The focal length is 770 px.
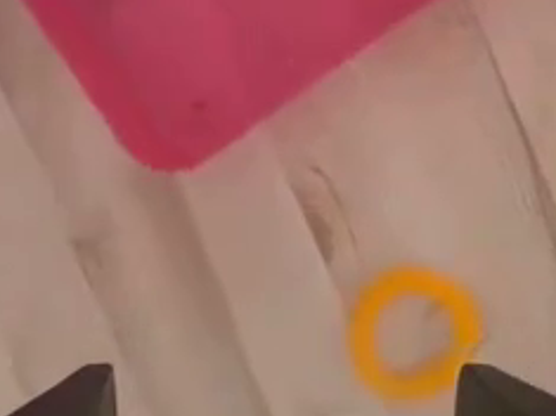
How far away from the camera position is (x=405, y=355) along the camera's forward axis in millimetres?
315

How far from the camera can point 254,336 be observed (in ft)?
1.03

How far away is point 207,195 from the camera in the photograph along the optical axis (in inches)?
12.33

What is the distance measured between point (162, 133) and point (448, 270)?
0.13 metres

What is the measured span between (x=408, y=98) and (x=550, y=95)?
0.06m

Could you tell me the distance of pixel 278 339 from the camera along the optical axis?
31.5 cm

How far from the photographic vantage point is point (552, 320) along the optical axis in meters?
0.32

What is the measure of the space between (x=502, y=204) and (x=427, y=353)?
6.7cm

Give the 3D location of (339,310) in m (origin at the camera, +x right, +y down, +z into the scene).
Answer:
(0.025, 0.043, 0.315)

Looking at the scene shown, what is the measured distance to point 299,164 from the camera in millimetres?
314

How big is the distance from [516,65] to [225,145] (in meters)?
0.12

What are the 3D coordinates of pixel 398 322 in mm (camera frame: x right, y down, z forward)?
(48, 47, 314)

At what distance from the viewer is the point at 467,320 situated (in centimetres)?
31.5

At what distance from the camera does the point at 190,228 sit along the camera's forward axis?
1.029 ft

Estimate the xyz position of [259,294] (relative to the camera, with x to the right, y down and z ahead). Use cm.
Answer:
(-0.8, 3.6, 31.4)

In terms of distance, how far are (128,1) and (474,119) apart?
146 millimetres

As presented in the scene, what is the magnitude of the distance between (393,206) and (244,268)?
0.07m

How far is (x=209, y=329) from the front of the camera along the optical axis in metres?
0.31
